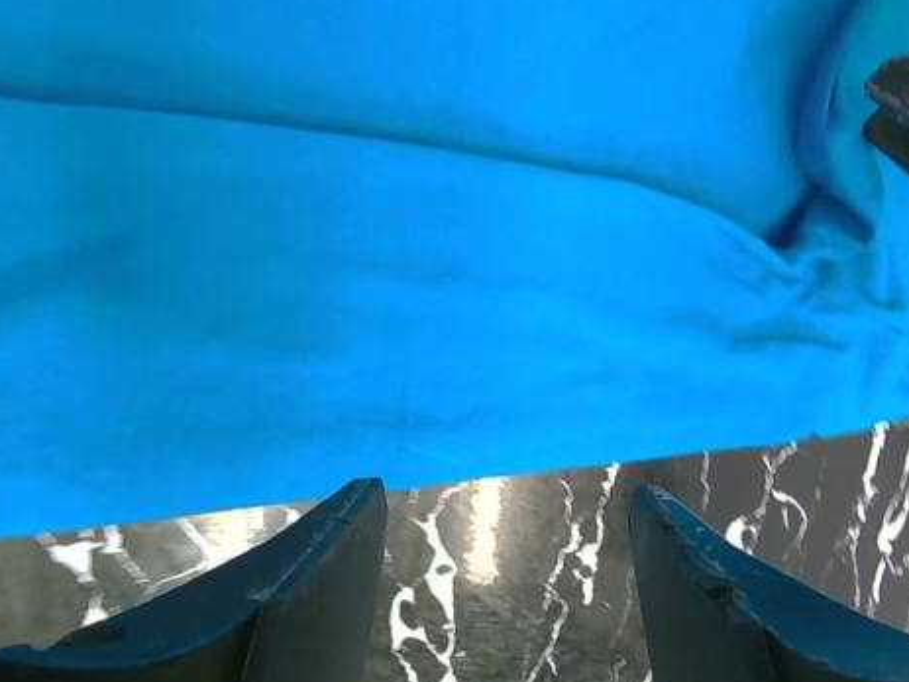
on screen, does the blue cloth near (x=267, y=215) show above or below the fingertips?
The blue cloth near (x=267, y=215) appears above the fingertips in the 2D image.
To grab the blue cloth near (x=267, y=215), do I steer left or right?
Left, no doubt.
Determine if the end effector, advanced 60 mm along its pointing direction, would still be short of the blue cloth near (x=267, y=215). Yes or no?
Yes
